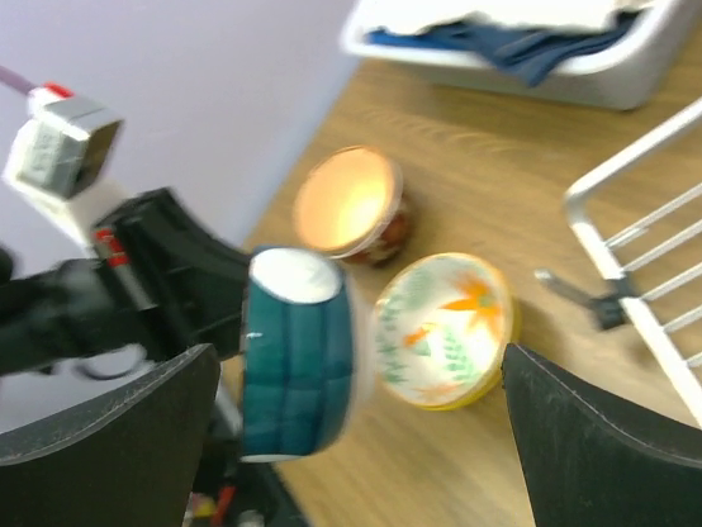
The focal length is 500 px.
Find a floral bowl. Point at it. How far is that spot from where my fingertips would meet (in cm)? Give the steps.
Where the fingertips would meet: at (358, 357), depth ~ 14.9 cm
Floral bowl: at (446, 314), depth ~ 42.5 cm
Forward = object depth - fingertip depth = 42.5 - 14.9 = 27.6 cm
Right of the fingertips ~ 6.4 cm
Down from the fingertips ~ 0.0 cm
Distance = sqrt(forward**2 + right**2 + down**2) = sqrt(27.6**2 + 6.4**2 + 0.0**2) = 28.3 cm
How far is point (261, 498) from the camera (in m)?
0.509
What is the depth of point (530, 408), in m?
0.120
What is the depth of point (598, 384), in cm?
35.2
